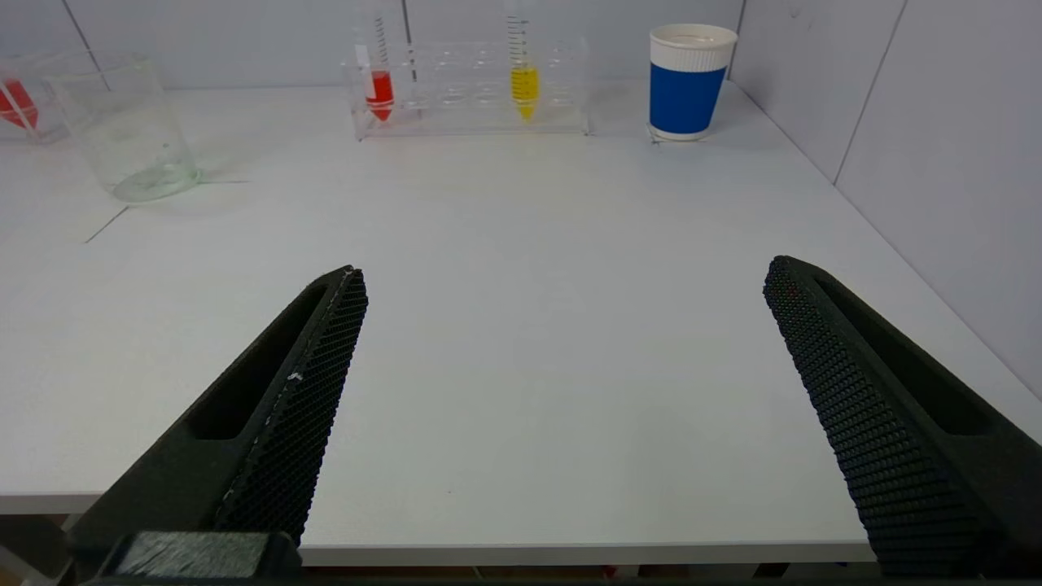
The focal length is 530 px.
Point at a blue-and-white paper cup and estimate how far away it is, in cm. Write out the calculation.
Pixel: (693, 47)
Opposite edges: (651, 81), (721, 82)
Span in pixels = √((721 - 651)² + (82 - 81)²) = 70 px
Real span ≈ 6.3 cm
Depth = focal length · real span / span in pixels = 530 · 6.3 / 70 = 47.7 cm
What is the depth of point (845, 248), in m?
0.371
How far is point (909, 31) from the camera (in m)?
0.348
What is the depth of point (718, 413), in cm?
26.3
